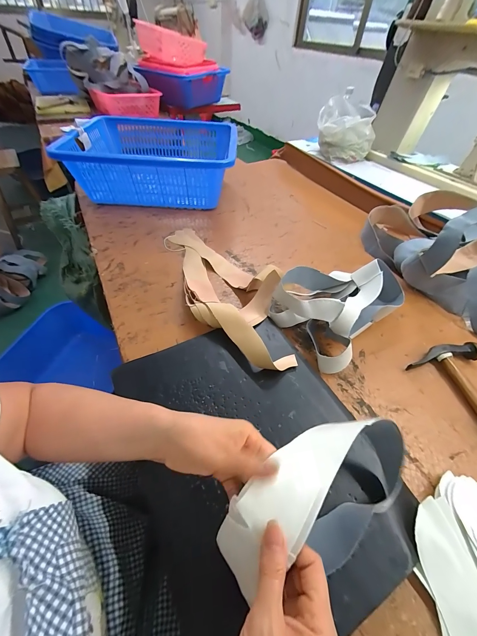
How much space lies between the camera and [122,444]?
0.29 m

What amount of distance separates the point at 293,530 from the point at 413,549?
205 millimetres

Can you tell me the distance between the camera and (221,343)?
49.1 centimetres

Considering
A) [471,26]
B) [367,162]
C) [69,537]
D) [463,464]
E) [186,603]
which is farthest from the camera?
[367,162]

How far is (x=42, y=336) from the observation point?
1.25 metres

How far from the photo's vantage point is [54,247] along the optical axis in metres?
1.76

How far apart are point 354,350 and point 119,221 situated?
2.423ft

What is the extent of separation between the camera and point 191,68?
1.40 m

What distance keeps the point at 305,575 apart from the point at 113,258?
2.261 ft

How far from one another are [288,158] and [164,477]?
1.26 metres

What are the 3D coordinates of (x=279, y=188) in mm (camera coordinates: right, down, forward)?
(155, -496, 1001)

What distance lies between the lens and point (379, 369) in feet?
1.64

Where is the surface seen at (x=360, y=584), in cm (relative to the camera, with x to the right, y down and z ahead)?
(13.3, 29.1, 28.7)

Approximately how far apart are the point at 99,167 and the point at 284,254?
56.5 cm

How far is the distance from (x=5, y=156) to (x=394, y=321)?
2.06 meters

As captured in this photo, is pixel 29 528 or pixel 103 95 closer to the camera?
pixel 29 528

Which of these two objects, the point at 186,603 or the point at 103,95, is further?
the point at 103,95

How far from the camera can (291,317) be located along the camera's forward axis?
52.2 cm

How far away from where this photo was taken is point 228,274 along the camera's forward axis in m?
0.65

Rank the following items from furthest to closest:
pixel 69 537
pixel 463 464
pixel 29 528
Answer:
pixel 463 464, pixel 69 537, pixel 29 528

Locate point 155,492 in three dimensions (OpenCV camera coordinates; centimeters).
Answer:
(-14.0, 29.4, 44.2)

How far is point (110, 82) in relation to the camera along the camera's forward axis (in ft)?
4.42

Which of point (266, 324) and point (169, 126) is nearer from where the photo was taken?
point (266, 324)
